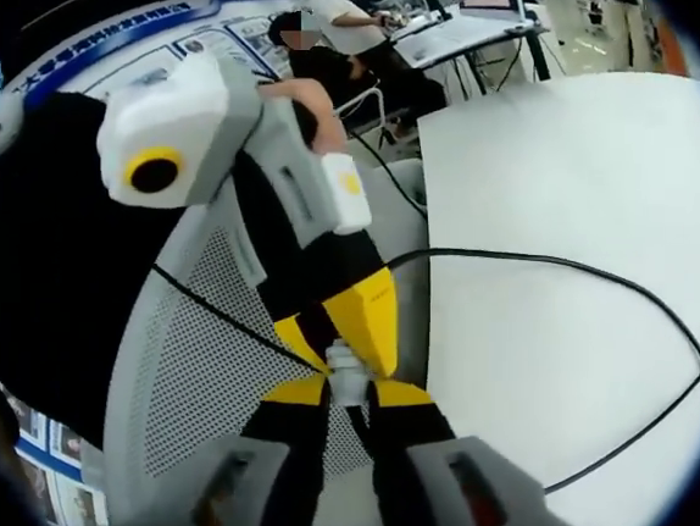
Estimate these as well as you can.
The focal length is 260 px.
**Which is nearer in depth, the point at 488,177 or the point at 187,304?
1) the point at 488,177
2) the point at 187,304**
2) the point at 187,304

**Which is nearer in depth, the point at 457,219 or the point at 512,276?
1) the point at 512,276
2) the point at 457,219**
1) the point at 512,276

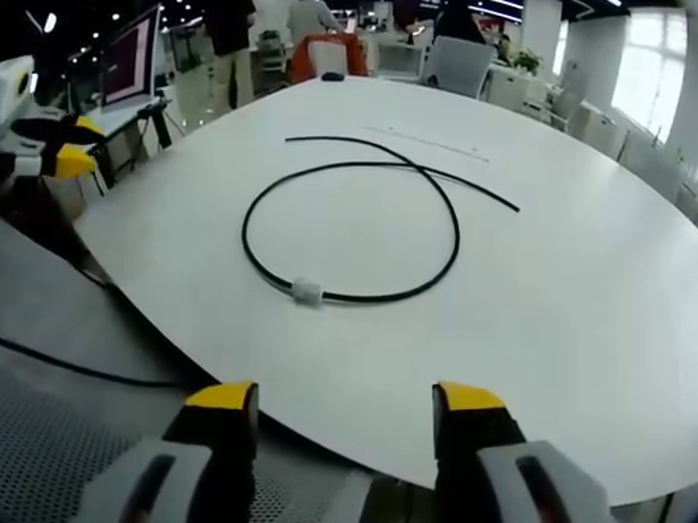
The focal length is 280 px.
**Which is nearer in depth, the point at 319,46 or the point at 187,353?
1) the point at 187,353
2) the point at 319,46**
1) the point at 187,353

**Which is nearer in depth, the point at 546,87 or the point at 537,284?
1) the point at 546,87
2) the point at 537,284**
2) the point at 537,284

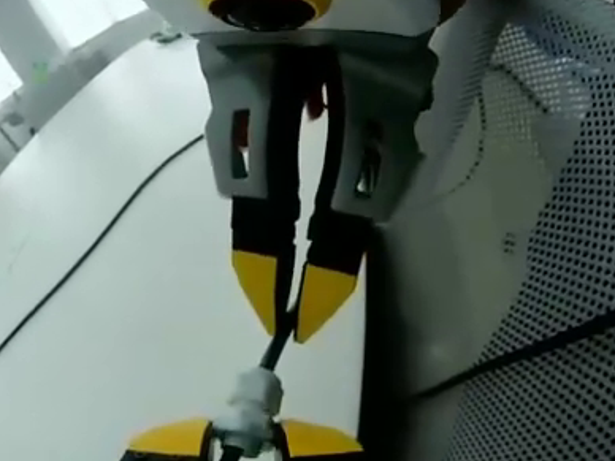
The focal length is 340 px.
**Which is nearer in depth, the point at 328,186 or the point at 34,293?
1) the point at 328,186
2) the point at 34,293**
1) the point at 328,186

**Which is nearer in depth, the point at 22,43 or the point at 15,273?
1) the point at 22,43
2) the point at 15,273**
2) the point at 15,273

